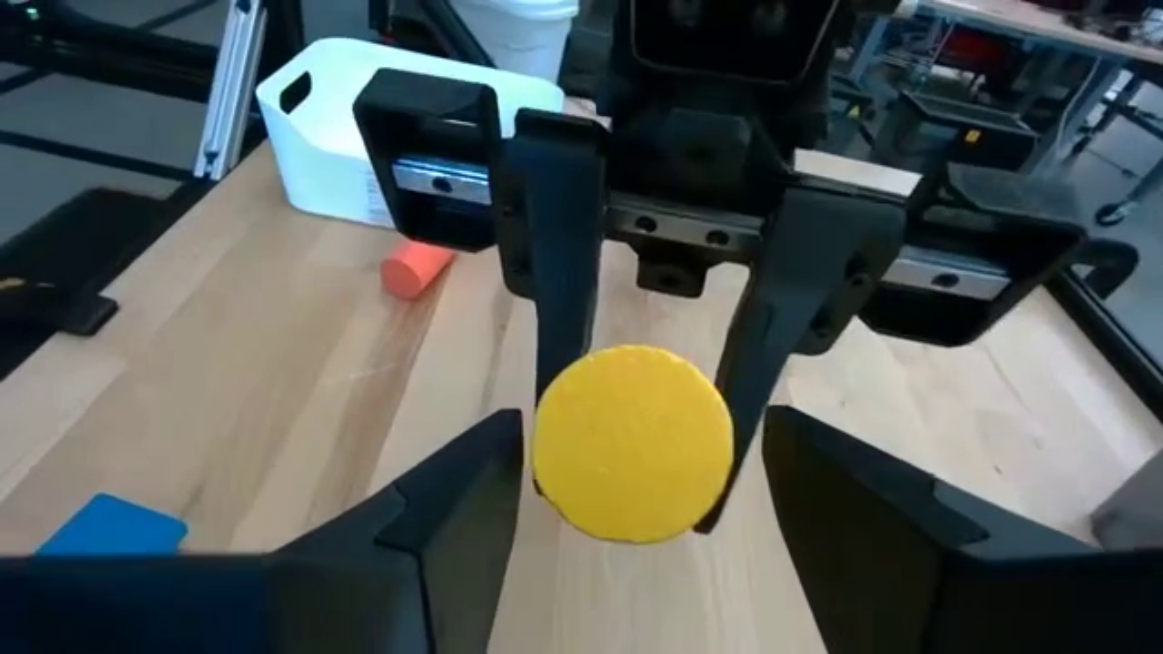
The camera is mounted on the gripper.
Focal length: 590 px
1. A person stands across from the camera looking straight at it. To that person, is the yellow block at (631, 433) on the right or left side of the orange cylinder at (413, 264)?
left
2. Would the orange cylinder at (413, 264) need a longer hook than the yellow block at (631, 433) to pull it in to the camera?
yes
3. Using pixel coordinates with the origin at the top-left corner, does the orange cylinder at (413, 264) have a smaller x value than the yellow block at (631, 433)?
yes
